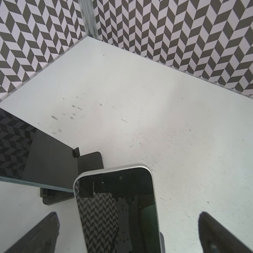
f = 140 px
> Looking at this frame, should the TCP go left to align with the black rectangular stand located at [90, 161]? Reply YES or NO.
YES
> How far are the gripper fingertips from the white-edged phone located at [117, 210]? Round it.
4 centimeters
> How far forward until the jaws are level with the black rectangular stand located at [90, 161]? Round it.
17 centimeters
